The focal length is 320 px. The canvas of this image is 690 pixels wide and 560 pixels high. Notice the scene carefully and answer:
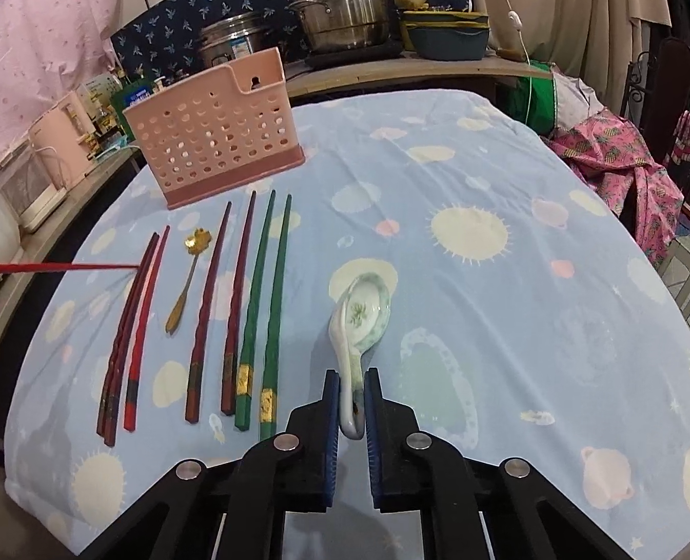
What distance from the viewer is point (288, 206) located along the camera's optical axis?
0.965 ft

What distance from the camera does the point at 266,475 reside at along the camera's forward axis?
0.203ft

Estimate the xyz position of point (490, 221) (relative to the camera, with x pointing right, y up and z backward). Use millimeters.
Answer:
(116, 49, -234)

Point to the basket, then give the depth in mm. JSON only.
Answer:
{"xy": [213, 132], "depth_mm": 303}

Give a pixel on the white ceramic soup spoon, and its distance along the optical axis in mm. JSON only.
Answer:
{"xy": [359, 326], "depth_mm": 160}

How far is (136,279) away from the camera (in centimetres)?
27.3

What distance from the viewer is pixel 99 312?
0.841 feet

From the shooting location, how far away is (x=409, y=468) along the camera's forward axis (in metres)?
0.07

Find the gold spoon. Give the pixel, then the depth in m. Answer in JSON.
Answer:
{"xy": [187, 280], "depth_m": 0.255}

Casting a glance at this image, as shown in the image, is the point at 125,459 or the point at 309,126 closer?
the point at 125,459

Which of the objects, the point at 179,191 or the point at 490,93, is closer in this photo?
the point at 179,191

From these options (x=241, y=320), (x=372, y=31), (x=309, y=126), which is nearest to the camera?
(x=241, y=320)

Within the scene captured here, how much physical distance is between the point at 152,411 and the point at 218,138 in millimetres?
281

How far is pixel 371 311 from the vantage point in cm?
17.1

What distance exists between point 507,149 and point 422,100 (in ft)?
0.79

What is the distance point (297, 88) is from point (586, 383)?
0.73m

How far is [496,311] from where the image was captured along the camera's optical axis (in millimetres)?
180

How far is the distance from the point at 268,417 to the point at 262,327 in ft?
0.22

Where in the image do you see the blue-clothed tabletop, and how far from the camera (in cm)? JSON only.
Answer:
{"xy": [505, 173], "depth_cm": 28.1}

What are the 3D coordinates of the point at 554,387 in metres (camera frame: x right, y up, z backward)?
(0.115, -0.057, -0.140)

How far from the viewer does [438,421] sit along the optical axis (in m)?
0.14
